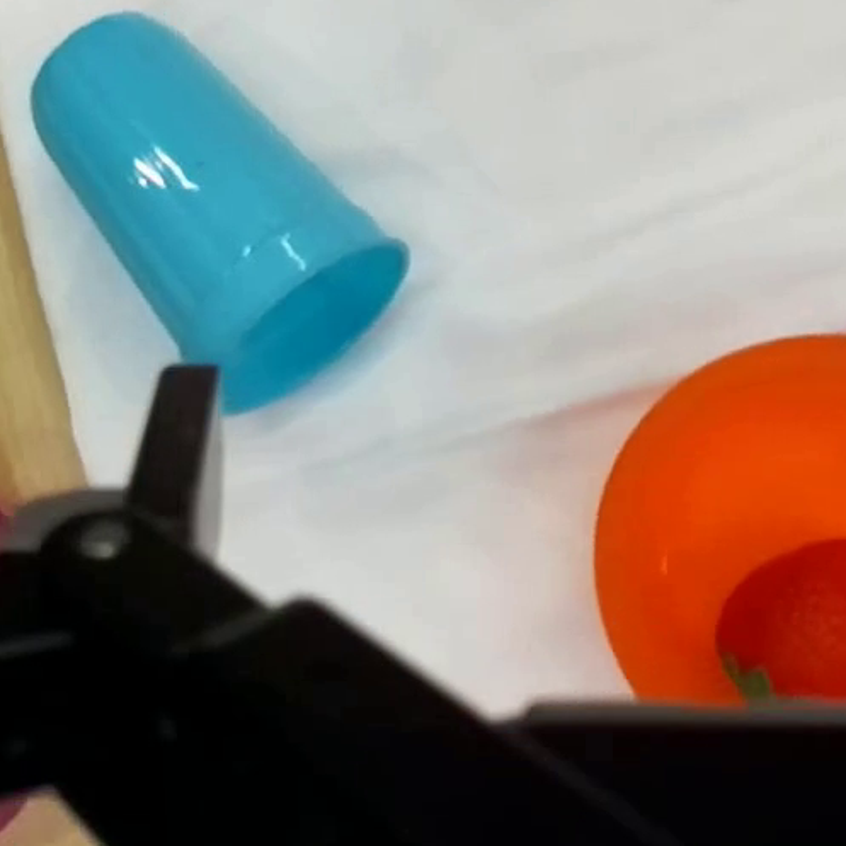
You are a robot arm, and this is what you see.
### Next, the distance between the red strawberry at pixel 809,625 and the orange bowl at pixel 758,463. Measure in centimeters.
~4.5 cm

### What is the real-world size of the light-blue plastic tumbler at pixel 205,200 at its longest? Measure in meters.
~0.132 m

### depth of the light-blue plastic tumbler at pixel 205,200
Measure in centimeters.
~35.7 cm

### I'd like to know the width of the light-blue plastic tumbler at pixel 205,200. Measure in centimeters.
~6.2 cm

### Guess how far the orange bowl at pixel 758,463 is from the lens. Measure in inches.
~13.6 in

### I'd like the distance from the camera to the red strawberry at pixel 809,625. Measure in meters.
~0.339 m

